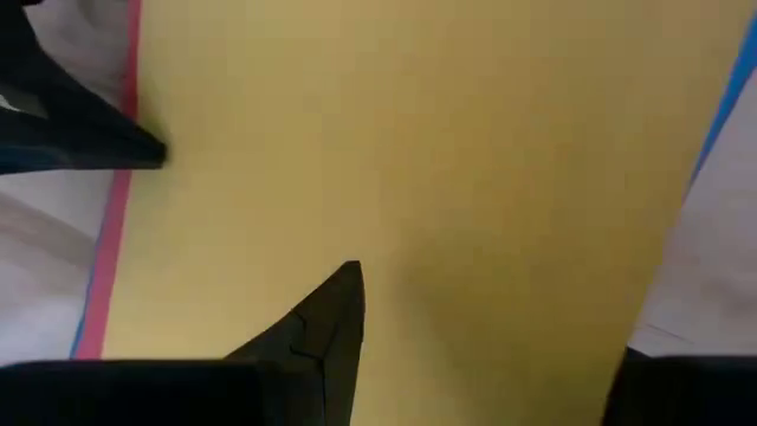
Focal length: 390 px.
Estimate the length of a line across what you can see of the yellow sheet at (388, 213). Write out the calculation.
True size: about 24.2 cm
Edges: (128, 213), (674, 213)
Size in the image = 674 - 128 = 546 px
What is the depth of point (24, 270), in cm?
23.9
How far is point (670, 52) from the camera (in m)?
0.12
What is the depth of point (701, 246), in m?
0.12
